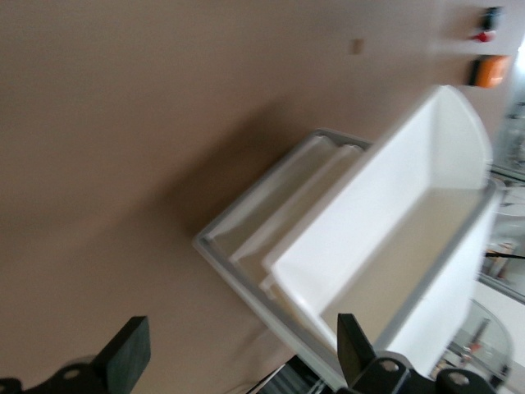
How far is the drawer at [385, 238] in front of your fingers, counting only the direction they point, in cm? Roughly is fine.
Around 22 centimetres

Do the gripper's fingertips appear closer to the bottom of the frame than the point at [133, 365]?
No

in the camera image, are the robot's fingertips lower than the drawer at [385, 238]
Yes

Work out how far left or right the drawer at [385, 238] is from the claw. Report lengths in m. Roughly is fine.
0.16 metres to the right

